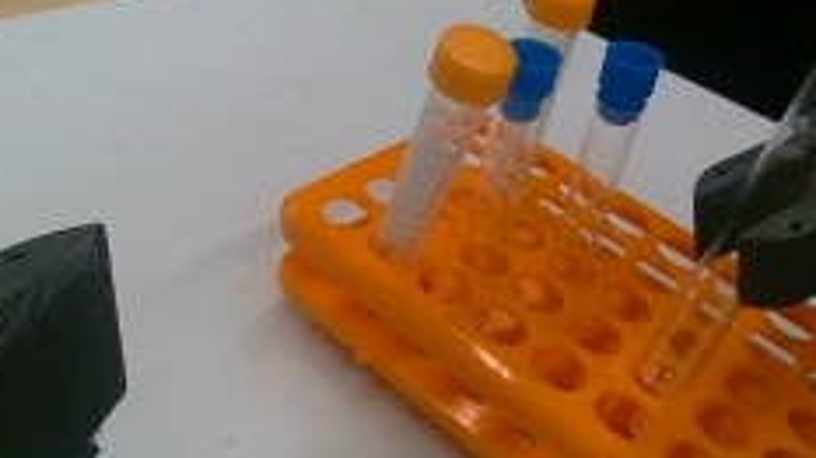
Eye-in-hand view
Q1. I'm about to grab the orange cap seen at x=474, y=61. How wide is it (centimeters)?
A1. I'd put it at 2.0 centimeters.

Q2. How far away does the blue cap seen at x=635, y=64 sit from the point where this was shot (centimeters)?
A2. Looks like 20.8 centimeters.

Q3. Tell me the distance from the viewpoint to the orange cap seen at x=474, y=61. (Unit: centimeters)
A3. I'd say 18.8 centimeters.

